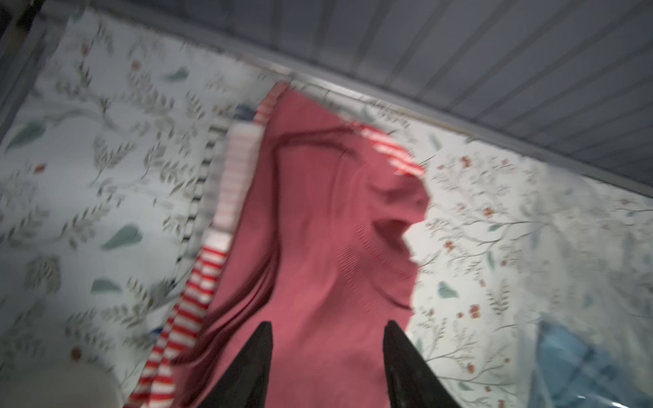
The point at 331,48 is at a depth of 0.30 m.
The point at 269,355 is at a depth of 0.09 m.
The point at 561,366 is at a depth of 0.30 m.
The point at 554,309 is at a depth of 0.32 m.
